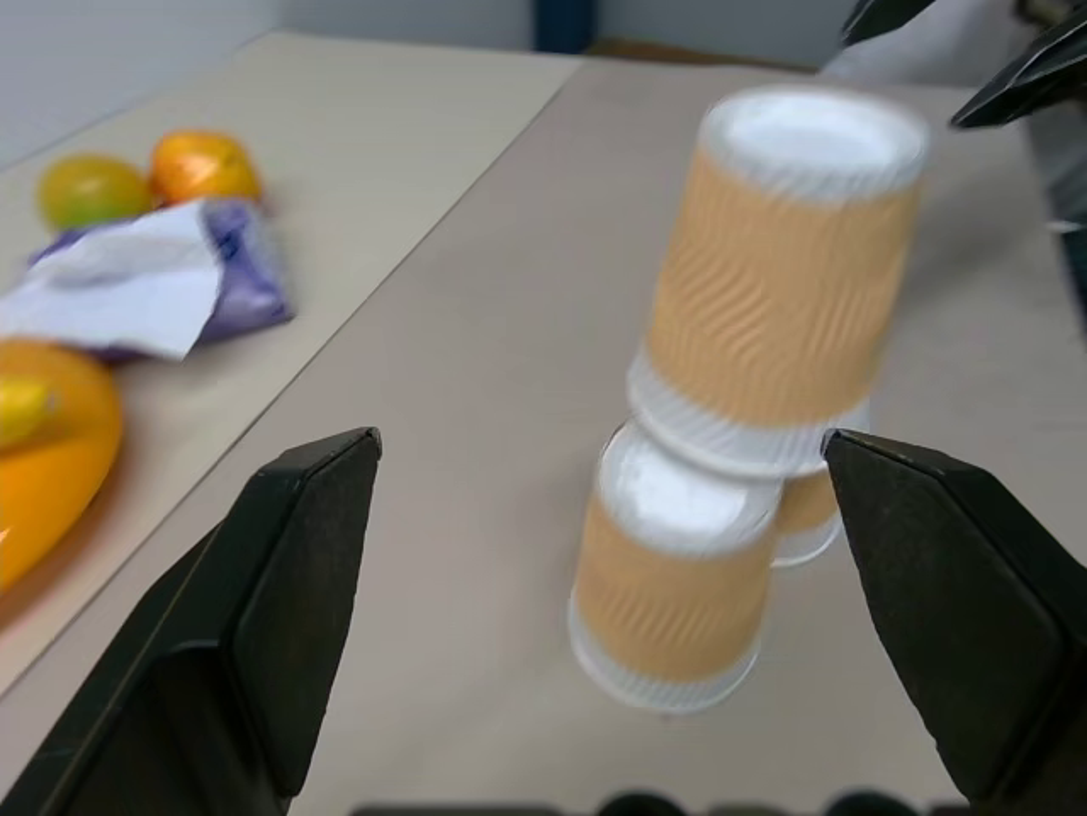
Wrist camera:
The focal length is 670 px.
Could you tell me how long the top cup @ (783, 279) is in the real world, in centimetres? 9.8 centimetres
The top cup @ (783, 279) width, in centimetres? 5.6 centimetres
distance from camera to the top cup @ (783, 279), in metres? 0.150 metres
